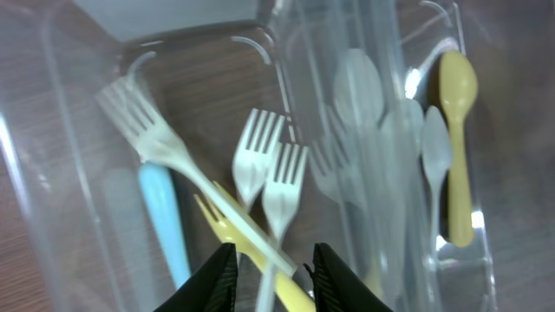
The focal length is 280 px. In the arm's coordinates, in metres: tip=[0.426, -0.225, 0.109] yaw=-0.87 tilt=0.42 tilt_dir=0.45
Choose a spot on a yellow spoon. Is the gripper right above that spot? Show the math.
Yellow spoon: at (457, 74)
Where the gripper would land: (259, 194)
Offset right in the picture ≈ 0.153 m
Offset up in the picture ≈ 0.091 m
Picture right, in the arm's axes = (cos(yaw), sin(yaw)) = (cos(-0.87), sin(-0.87)) = (0.645, -0.764)
Picture up, in the arm's axes = (-sin(yaw), cos(yaw)) = (0.764, 0.645)
Move = offset right × picture right + offset up × picture up = 0.153 × (0.645, -0.764) + 0.091 × (0.764, 0.645) = (0.168, -0.058) m
Goal = tip + move = (0.426, -0.225) + (0.168, -0.058) = (0.594, -0.283) m
Distance to move = √(0.168² + (-0.058)²) = 0.178 m
Lined up (within 0.02 m)? 0.178 ≥ 0.02, so no
